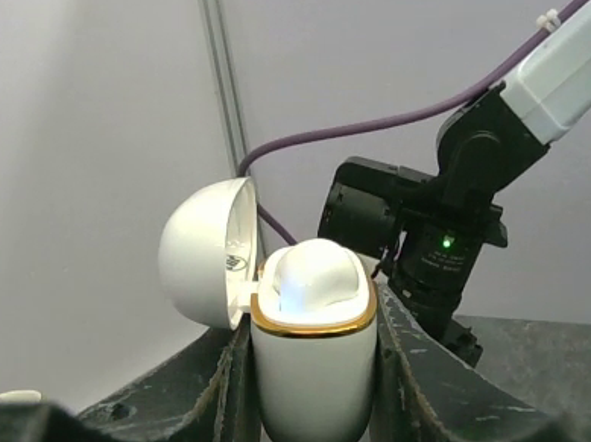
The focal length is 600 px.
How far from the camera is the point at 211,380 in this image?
0.090 metres

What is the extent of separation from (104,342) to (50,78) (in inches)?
14.25

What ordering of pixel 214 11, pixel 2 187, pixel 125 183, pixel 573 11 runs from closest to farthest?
1. pixel 573 11
2. pixel 2 187
3. pixel 125 183
4. pixel 214 11

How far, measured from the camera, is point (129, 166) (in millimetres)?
881

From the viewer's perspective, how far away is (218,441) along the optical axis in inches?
2.97

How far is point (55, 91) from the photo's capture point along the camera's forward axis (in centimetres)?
78.8

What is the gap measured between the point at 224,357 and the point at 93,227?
77.9 centimetres

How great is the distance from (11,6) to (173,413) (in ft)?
2.605

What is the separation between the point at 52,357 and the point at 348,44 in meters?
0.600

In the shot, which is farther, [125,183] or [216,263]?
[125,183]

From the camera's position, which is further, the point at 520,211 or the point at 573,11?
the point at 520,211

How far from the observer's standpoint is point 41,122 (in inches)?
30.39

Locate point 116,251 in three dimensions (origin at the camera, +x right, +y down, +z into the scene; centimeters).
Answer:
(-25.5, 4.4, 86.2)

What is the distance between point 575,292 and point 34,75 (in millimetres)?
763

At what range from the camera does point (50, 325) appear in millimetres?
777

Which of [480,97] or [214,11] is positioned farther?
[214,11]

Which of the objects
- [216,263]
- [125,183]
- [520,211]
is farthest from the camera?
[125,183]

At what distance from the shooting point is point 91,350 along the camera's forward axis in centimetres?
82.6

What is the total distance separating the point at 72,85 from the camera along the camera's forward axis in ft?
2.645

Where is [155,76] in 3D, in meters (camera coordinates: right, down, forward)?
(-0.213, -0.220, 0.923)

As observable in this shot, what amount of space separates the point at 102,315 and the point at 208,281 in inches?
31.04

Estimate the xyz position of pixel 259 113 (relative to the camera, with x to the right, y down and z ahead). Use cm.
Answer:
(-6.1, -18.2, 101.7)

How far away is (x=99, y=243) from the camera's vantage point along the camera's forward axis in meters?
0.838
